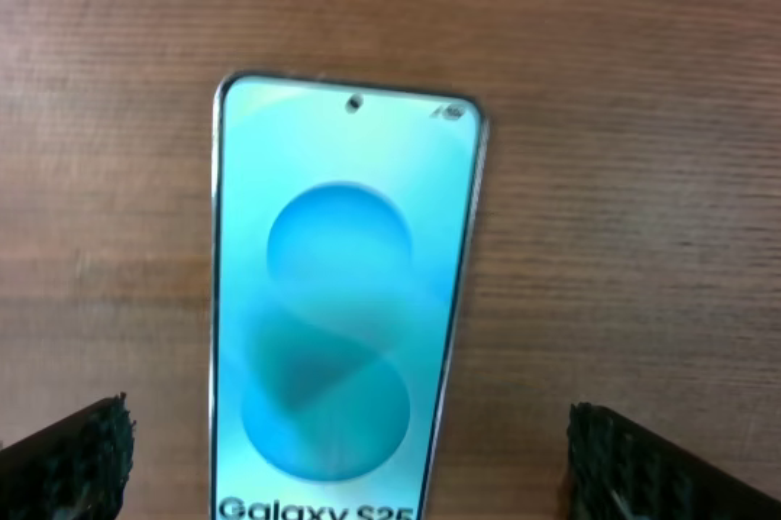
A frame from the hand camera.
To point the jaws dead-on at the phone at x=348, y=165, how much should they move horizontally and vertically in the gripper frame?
0.2 centimetres left, 4.0 centimetres up
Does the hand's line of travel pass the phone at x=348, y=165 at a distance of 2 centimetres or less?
Nope
